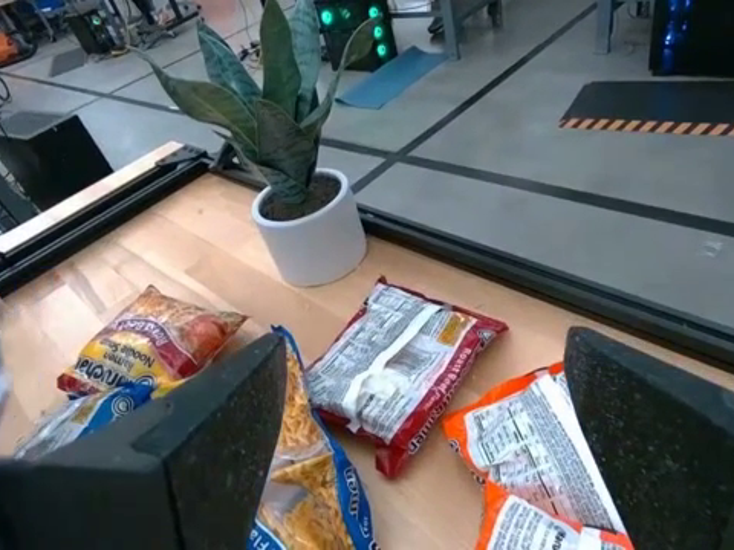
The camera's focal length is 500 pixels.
In the depth comparison of the orange packet at [534, 445] and the red-and-silver packet at [396, 367], the closer one is the orange packet.
Pixel [191, 497] lies at roughly 6.4 cm from the camera.
The real-world distance between the red-and-silver packet at [396, 367] and the orange packet at [534, 445] is approximately 10.8 cm.
The distance of pixel [292, 433] from pixel [548, 382] is about 15.6 cm.
Of the two, pixel [731, 177] and pixel [673, 31], the farther is pixel [673, 31].
